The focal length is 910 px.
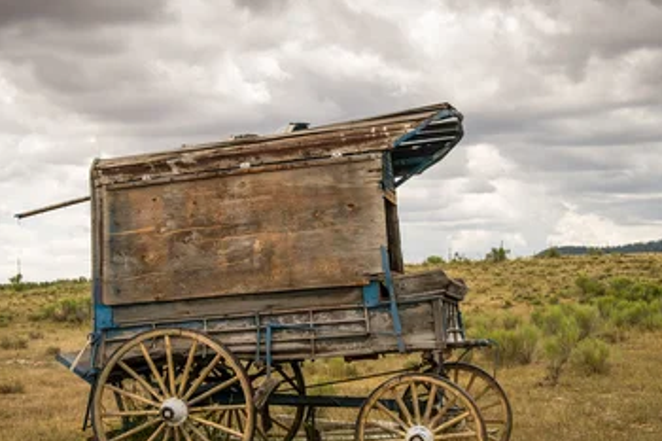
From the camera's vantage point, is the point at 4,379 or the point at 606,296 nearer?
the point at 4,379

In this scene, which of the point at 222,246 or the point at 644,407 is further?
the point at 644,407

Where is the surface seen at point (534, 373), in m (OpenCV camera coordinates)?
(3.87, 2.92, 17.41)

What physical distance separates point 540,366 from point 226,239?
430 inches

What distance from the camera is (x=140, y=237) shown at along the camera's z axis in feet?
31.4

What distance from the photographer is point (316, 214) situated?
9.07 meters

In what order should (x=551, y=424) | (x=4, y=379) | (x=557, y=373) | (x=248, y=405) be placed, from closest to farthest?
(x=248, y=405)
(x=551, y=424)
(x=557, y=373)
(x=4, y=379)

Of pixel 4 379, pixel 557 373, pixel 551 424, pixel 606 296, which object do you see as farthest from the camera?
pixel 606 296

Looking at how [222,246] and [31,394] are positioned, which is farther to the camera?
[31,394]

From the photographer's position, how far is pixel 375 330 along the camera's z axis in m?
8.82

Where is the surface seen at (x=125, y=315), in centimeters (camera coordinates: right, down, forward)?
(-218, 100, 961)

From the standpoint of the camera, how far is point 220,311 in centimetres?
931

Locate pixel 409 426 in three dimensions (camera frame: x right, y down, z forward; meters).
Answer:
(0.73, 1.93, 8.50)

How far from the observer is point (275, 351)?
29.7ft

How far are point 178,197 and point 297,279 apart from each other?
1552mm

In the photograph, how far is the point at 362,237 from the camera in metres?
8.93

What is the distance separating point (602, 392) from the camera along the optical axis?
585 inches

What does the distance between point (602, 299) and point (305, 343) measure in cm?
1968

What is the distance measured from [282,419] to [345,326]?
4.60 m

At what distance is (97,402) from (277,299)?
2168 mm

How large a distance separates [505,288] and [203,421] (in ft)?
99.5

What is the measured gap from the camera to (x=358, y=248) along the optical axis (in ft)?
29.3

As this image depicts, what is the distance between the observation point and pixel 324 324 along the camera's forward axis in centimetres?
896
